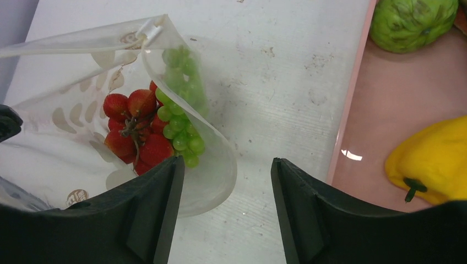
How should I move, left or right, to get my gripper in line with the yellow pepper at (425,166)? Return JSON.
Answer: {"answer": "right"}
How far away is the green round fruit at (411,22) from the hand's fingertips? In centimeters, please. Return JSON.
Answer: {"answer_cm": 22.4}
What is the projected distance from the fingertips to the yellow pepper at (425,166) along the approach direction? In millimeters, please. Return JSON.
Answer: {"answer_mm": 27}
